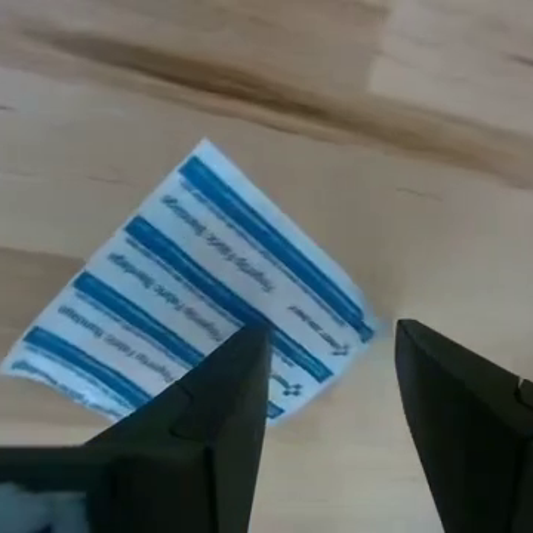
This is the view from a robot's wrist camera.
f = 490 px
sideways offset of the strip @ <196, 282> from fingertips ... Left: 0.03 m
